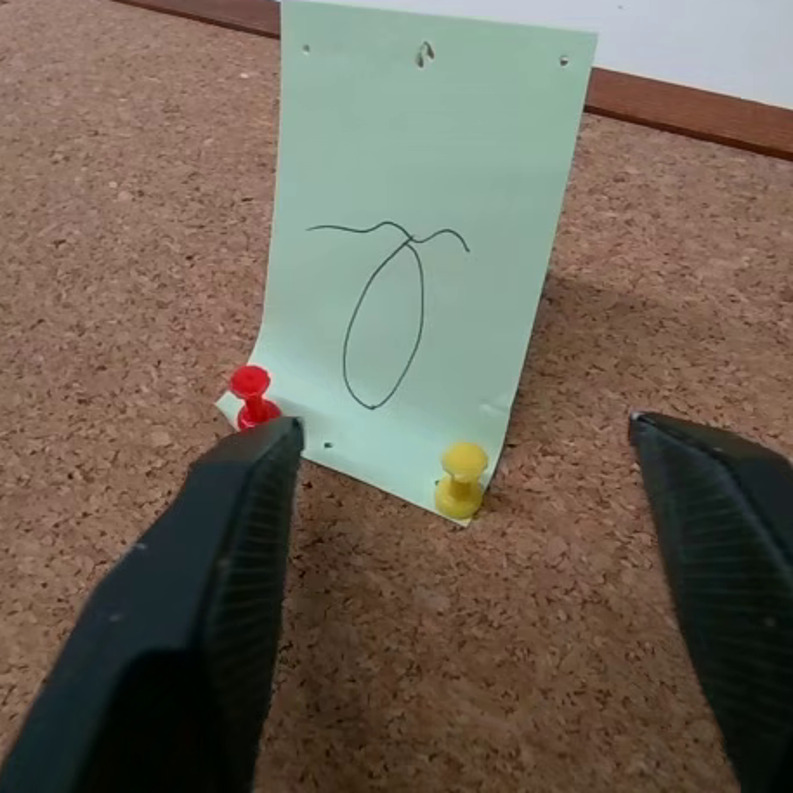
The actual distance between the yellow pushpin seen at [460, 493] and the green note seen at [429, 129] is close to 6.2 cm.
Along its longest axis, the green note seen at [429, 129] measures 7.8 cm.
